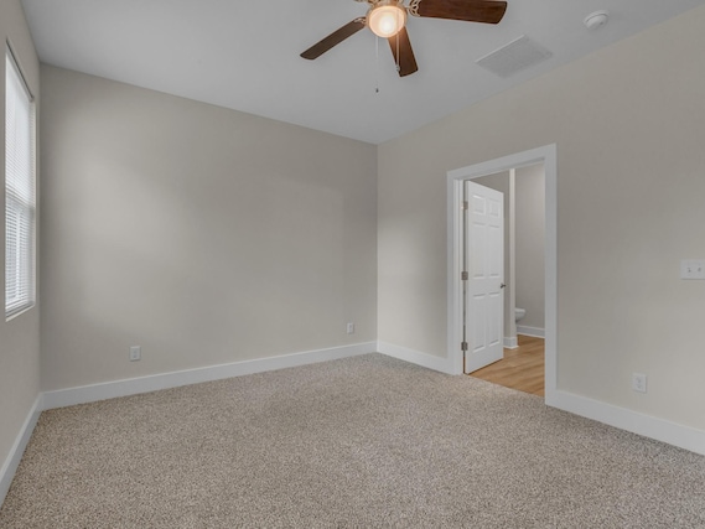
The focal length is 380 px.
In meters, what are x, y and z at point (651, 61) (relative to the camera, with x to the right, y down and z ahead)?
(1.93, -1.32, 2.45)

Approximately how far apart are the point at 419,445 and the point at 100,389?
2.58m

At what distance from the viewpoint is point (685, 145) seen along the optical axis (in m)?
2.31

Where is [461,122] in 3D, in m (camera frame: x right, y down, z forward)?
(1.08, -1.41, 3.72)

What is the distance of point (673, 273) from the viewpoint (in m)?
2.37

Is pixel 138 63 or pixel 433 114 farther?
pixel 433 114

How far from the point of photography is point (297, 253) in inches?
164

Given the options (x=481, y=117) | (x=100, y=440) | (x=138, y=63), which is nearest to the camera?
(x=100, y=440)

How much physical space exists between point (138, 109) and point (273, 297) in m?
2.10

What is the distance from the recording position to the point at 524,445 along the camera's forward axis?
7.71 feet

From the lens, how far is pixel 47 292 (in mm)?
2886

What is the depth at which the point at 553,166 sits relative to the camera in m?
2.97

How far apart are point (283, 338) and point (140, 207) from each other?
187 centimetres

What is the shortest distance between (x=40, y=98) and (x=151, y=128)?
76 cm

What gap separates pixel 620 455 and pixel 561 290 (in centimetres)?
116

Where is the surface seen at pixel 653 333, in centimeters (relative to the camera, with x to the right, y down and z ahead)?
(196, 45, 245)

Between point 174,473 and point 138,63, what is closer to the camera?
point 174,473

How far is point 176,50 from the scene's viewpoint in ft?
8.85

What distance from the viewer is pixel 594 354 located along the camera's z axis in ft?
8.99

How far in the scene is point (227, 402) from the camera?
3.07 metres

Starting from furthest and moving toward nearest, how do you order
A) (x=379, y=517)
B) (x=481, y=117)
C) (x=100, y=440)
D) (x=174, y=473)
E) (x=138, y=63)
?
(x=481, y=117), (x=138, y=63), (x=100, y=440), (x=174, y=473), (x=379, y=517)

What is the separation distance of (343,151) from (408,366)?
8.54ft
